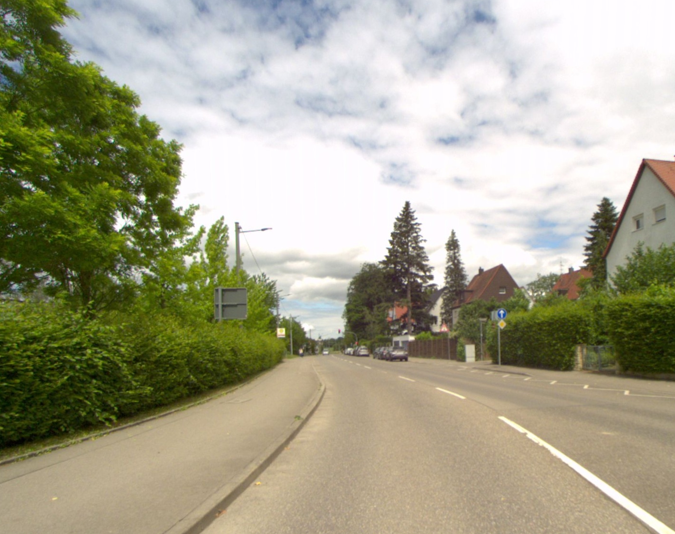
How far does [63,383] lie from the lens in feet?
24.9

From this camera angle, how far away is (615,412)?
835 centimetres

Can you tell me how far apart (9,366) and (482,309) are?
33417mm

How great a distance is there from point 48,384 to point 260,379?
1426 centimetres

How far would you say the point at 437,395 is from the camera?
12.6 metres

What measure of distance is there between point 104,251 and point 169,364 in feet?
10.5

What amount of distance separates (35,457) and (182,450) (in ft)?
6.00

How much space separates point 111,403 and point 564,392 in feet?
38.8

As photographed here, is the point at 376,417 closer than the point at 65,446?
No

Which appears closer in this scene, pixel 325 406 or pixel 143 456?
pixel 143 456

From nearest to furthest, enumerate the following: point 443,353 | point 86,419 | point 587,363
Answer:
point 86,419
point 587,363
point 443,353

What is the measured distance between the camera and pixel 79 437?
8088 mm

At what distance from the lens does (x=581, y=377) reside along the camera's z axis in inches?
647

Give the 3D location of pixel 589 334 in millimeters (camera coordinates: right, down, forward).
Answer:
(11722, 2949, 18108)

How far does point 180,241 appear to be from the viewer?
18867 millimetres

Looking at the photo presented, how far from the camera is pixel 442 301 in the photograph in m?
76.6

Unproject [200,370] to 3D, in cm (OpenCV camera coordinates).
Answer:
(-373, 300, 1305)

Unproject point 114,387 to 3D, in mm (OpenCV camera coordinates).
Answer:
(-4028, 2314, 8799)

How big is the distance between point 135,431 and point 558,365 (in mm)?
18089

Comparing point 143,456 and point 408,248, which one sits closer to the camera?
point 143,456

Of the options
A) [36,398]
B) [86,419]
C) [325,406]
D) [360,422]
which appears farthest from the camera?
[325,406]

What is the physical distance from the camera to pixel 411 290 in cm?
7337

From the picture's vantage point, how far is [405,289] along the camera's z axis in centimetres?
7605
